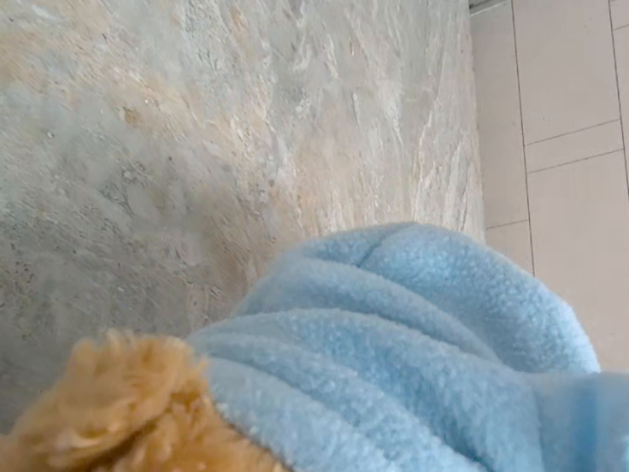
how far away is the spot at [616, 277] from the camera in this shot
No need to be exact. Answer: 68 centimeters
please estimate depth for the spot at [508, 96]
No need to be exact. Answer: 82 centimeters
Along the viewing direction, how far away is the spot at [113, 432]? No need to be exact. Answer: 9 centimeters
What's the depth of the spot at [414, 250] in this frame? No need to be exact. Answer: 16 centimeters
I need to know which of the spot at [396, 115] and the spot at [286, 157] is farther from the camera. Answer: the spot at [396, 115]
